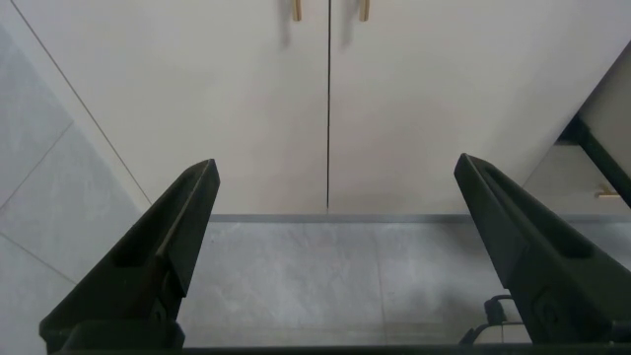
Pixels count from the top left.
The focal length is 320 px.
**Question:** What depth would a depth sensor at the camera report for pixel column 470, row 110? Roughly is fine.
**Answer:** Approx. 20 in

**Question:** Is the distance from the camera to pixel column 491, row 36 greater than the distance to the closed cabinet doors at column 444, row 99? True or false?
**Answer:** False

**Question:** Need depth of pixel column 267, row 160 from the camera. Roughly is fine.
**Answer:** Approx. 23 in

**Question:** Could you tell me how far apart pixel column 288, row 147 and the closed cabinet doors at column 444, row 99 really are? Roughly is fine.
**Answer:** Approx. 10 in

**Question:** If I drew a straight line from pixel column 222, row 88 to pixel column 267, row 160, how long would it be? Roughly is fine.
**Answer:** Approx. 6 in

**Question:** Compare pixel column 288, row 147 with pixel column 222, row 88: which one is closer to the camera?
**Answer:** Pixel column 222, row 88

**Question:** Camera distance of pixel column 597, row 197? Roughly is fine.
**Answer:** Approx. 26 in

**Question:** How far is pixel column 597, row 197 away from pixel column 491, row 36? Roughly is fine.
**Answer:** Approx. 19 in

